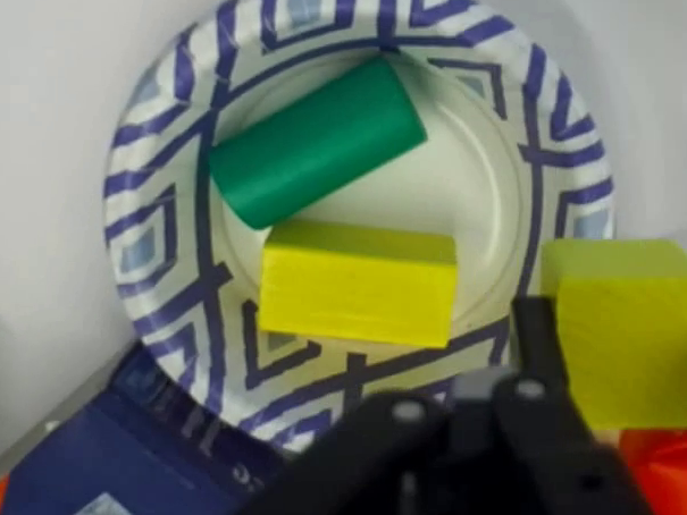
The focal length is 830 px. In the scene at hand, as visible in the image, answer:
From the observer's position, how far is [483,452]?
118 millimetres

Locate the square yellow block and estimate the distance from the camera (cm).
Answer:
(635, 349), 15.0 cm

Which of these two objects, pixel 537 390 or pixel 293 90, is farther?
pixel 293 90

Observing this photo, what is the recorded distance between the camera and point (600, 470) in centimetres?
9.6

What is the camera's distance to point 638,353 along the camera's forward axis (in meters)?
0.150

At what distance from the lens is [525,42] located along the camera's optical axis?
0.751 feet

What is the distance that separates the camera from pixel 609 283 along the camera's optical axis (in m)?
0.149

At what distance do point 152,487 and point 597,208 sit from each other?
0.521 feet

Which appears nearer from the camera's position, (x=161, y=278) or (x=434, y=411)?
(x=434, y=411)

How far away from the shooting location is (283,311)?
27.2 centimetres

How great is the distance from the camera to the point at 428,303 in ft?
0.873

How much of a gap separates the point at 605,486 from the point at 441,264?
0.172 meters

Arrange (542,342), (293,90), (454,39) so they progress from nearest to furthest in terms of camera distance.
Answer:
1. (542,342)
2. (454,39)
3. (293,90)

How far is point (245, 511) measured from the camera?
0.101 m

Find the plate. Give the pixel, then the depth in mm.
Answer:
[438, 188], 279 mm

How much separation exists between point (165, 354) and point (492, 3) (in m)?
0.147

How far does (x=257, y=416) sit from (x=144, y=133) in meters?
0.094

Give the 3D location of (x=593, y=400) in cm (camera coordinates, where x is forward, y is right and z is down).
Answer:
(15.3, 4.7, 2.7)

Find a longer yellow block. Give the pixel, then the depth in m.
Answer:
(357, 288), 0.266 m

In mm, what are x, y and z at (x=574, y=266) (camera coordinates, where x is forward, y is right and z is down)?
(158, 45, 2)

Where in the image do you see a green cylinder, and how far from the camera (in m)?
(317, 141), 0.252 m
